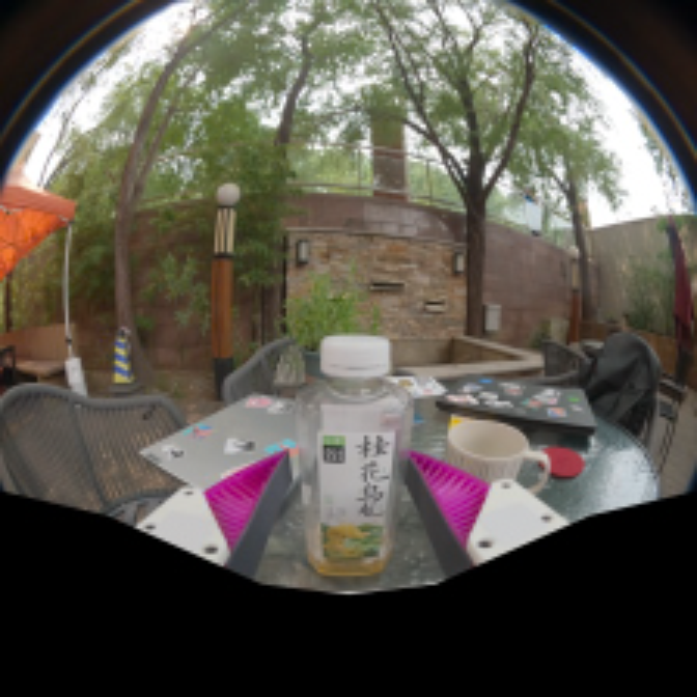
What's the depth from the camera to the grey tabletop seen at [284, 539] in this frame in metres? 0.21
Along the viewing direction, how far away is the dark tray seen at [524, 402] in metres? 0.49
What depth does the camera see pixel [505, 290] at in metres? 4.05
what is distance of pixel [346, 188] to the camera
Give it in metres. 3.26
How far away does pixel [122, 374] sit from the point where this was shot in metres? 2.02
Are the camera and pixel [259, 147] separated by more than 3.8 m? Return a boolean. False
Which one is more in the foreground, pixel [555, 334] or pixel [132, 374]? pixel [132, 374]
